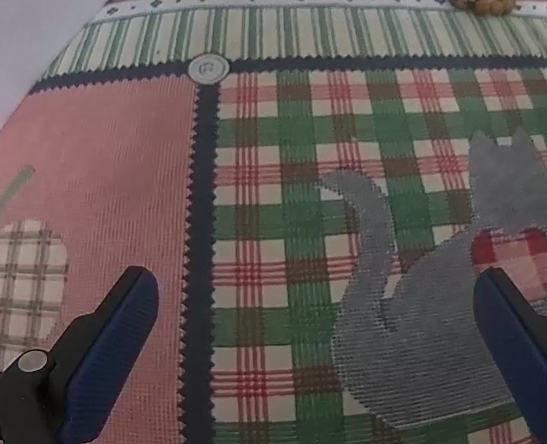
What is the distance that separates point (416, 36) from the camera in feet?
0.765

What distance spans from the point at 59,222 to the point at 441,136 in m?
0.198

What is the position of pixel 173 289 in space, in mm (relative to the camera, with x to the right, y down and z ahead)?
(-43, 30, 179)

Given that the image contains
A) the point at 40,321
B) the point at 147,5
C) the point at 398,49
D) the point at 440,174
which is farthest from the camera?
the point at 147,5

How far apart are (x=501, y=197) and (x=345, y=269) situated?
8.7cm

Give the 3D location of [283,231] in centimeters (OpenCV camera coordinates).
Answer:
(0.5, 0.4, 18.9)

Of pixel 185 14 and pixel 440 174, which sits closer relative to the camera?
pixel 440 174

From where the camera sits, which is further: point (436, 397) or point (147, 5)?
point (147, 5)

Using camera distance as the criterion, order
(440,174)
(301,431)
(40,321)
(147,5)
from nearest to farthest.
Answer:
(301,431)
(40,321)
(440,174)
(147,5)

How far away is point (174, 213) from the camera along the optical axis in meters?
0.193

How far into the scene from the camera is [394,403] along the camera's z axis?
154mm

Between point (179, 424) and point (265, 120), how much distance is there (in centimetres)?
14.9

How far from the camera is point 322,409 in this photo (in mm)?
154

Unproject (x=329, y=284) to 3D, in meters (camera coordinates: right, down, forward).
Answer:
(0.023, 0.027, 0.178)

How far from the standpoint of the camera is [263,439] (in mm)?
150

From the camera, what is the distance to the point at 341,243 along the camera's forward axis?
0.185 metres

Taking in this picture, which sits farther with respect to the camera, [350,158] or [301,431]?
[350,158]

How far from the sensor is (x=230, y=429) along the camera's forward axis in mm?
152

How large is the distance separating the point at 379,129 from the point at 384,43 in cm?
6.4

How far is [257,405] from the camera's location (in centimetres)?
15.6

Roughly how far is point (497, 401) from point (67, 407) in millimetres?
160

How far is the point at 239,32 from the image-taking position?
23.7 centimetres

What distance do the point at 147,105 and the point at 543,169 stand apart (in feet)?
0.713
